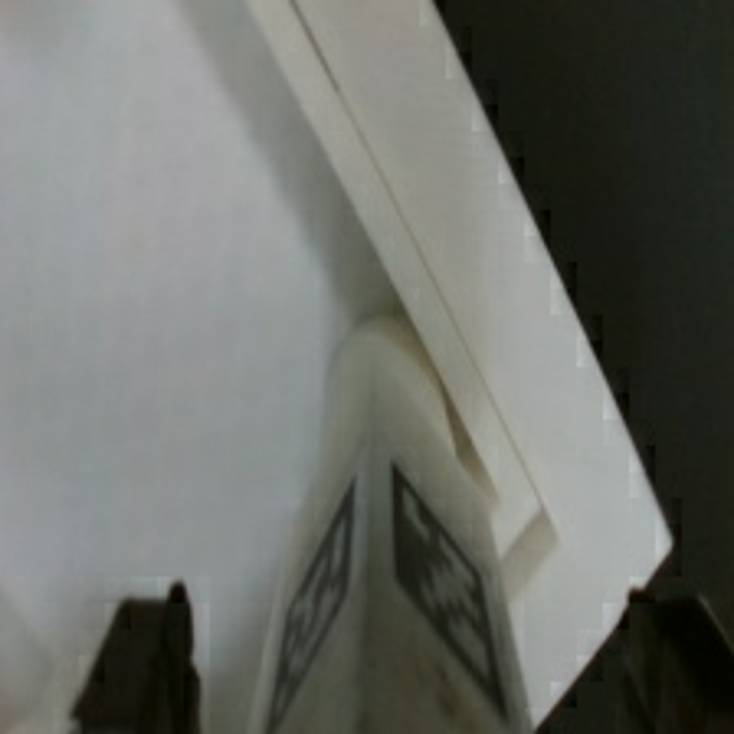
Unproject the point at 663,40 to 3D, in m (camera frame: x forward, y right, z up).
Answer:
(0.129, 0.073, 0.045)

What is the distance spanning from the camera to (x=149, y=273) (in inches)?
5.37

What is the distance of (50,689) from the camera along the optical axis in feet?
0.51

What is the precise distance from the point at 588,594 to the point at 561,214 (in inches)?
2.13

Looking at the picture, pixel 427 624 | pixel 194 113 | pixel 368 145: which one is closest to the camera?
pixel 427 624

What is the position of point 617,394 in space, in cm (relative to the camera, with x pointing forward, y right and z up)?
(14.3, 6.8, -0.5)

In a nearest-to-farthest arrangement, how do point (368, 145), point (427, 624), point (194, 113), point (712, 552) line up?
1. point (427, 624)
2. point (368, 145)
3. point (194, 113)
4. point (712, 552)

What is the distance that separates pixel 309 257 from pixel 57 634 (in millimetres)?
99

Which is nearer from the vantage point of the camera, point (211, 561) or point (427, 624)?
point (427, 624)

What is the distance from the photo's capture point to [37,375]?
141mm

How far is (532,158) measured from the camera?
0.13 metres

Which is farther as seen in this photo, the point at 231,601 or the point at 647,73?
the point at 231,601

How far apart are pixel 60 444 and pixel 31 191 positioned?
0.128 ft

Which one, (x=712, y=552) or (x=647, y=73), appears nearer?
(x=647, y=73)

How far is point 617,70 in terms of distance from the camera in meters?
0.13

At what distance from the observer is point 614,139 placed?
0.435 ft

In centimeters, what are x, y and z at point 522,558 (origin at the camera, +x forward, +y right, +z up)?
(12.0, 3.5, -2.6)

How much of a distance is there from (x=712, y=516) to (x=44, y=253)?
18.9cm

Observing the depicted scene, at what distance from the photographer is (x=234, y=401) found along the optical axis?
0.14 metres

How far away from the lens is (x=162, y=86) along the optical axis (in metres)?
0.13

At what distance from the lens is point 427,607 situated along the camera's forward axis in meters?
0.07

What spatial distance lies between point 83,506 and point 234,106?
7.7 cm
